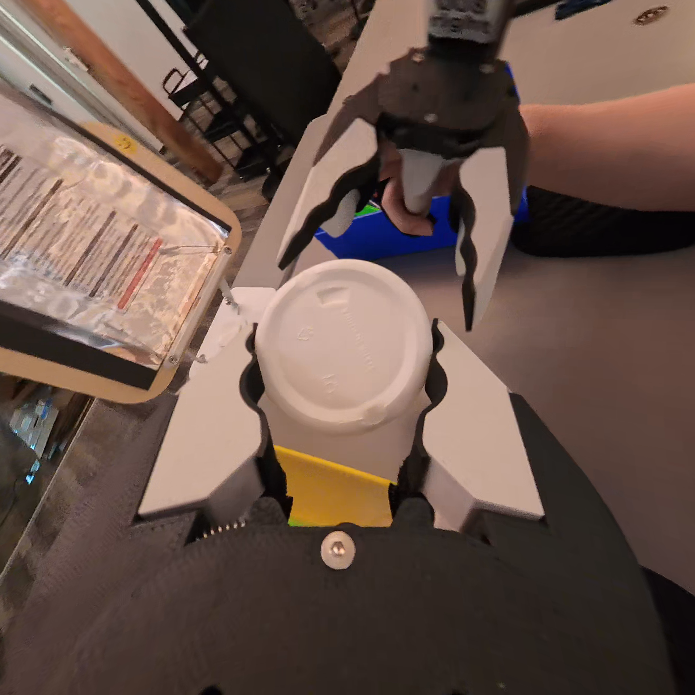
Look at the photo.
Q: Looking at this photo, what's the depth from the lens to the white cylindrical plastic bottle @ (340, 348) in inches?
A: 4 in
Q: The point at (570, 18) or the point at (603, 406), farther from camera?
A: the point at (570, 18)
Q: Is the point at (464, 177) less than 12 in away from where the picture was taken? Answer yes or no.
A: yes
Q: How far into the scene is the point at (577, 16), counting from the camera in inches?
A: 20 in
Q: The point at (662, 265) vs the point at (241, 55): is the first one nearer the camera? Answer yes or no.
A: yes
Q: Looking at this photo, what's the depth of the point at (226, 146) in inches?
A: 119 in
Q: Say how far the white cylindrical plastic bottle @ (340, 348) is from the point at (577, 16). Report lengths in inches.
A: 32 in
